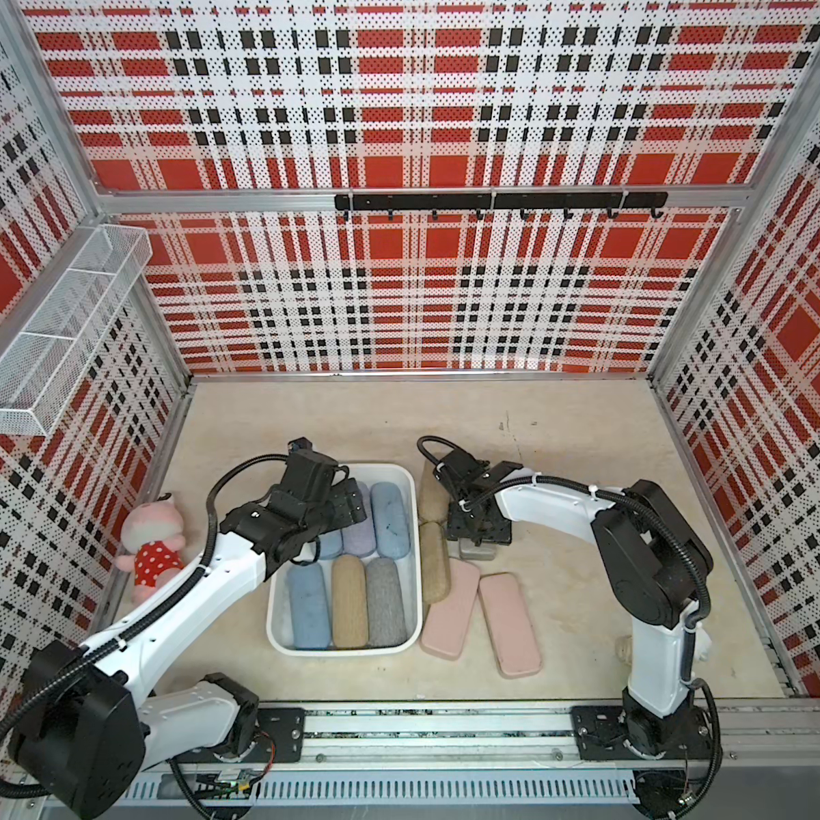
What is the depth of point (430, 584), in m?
0.835
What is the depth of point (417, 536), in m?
0.887
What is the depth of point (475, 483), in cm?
73.0
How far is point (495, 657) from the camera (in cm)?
81.1
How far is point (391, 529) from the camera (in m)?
0.936
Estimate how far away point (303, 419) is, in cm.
115.9
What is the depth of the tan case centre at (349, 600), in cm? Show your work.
Actual span ≈ 15.7 cm
Edge pixels: (349, 553), (349, 648)
Span in the image = 648 - 553 = 95 px
Focal length ≈ 500 px
Distance from the camera = focal length * actual span / span in the image = 500 * 15.7 / 95 = 82.6 cm
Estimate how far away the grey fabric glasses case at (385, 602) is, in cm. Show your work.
Actual span ≈ 15.1 cm
Edge pixels: (383, 557), (387, 647)
Span in the image = sqrt((387 - 383)^2 + (647 - 557)^2) = 90 px
Distance from the camera = focal length * actual span / span in the image = 500 * 15.1 / 90 = 83.9 cm
